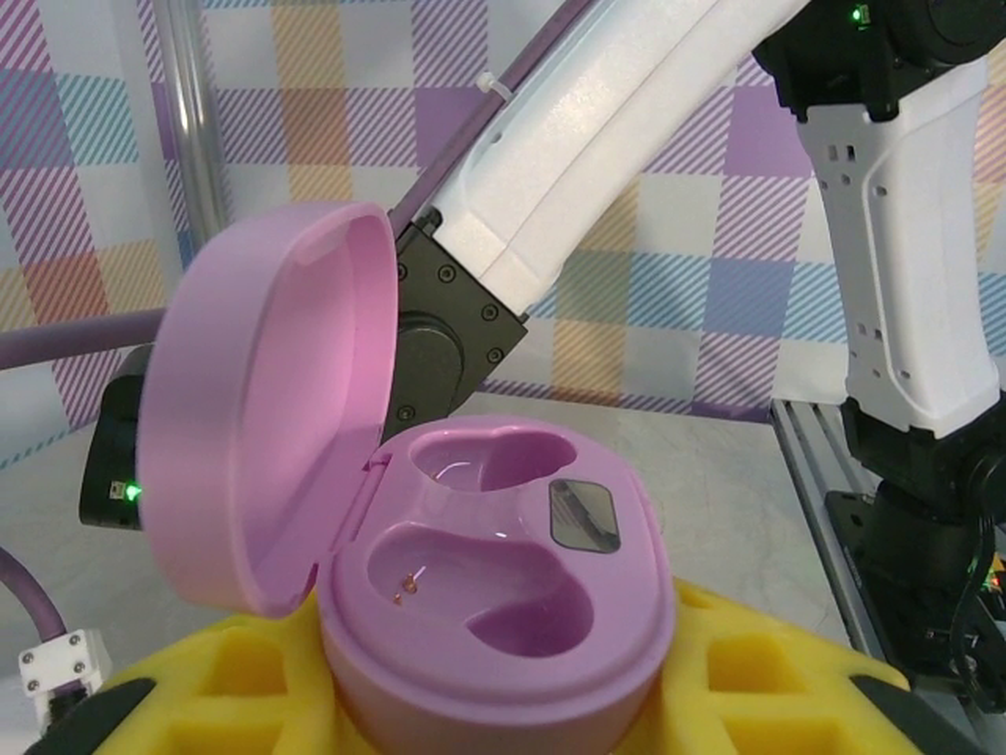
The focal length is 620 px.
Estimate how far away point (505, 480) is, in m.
0.099
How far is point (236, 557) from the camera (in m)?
0.050
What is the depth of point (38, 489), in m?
0.531
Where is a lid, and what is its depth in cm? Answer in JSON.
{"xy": [268, 389], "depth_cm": 6.9}
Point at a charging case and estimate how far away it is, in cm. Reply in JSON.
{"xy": [480, 557], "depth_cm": 7.0}
